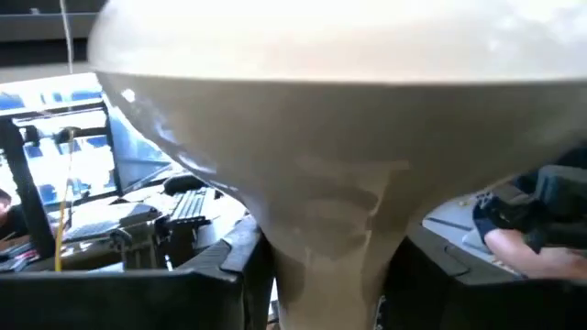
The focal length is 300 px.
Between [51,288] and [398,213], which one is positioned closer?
[51,288]

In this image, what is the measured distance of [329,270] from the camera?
0.072 m

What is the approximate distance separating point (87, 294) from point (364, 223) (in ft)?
0.156

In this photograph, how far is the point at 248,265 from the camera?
0.064m

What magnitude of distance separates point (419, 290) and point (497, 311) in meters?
0.024

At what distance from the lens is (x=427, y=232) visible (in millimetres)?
79

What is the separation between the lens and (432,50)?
4.3 centimetres

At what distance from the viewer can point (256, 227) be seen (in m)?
0.084

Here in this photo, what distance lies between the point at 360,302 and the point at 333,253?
2.0cm

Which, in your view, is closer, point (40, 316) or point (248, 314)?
point (40, 316)

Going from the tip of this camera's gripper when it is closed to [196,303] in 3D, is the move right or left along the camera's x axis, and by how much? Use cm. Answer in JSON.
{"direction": "left", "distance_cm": 2.3}

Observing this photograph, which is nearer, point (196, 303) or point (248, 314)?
point (196, 303)

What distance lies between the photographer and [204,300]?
4.0 cm

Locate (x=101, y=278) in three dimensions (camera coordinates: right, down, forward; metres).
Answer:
(-0.024, 0.013, 0.036)

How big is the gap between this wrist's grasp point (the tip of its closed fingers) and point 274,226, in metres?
0.043

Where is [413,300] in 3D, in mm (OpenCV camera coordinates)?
(28, 31, 70)

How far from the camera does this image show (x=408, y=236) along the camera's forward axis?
0.250 feet

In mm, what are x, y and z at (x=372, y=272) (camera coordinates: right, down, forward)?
(19, 26, 73)

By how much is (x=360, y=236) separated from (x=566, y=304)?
35 mm

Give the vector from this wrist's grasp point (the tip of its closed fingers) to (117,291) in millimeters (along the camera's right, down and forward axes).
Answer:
(-32, -4, -74)

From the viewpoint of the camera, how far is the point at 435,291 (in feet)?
0.198

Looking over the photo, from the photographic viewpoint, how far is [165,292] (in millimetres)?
35
